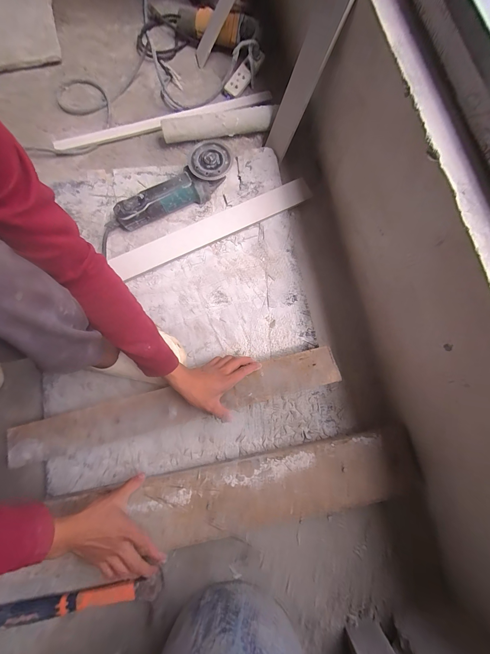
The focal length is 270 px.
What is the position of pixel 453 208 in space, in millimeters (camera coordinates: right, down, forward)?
(259, -147, 335)

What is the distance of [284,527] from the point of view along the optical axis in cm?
54.0

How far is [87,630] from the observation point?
49.6cm

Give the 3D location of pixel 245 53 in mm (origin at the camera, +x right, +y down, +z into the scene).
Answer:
(1, -684, 675)

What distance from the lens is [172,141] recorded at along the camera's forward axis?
2.204 feet

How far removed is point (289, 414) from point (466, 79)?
0.581 m

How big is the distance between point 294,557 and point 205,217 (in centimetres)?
75.5

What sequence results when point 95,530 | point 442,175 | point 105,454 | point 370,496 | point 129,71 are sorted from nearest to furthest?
point 442,175 < point 95,530 < point 370,496 < point 105,454 < point 129,71

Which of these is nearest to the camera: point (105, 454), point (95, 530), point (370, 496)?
point (95, 530)

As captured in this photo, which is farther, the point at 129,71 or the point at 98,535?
the point at 129,71

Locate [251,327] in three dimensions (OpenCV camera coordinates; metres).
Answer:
(0.014, 0.001, 0.613)

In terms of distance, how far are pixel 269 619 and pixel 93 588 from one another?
0.335m

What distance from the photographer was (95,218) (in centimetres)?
64.9

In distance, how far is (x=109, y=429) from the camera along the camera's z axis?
0.523 metres

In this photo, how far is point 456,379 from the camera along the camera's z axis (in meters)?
0.381

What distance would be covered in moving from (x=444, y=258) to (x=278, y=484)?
458mm

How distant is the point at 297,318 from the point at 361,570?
19.97 inches

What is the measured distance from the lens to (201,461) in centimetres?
54.8

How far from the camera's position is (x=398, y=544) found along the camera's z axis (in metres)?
0.508

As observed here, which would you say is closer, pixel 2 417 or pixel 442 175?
pixel 442 175

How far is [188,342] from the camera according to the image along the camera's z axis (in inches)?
23.75

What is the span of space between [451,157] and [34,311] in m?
0.503

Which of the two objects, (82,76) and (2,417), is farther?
(82,76)
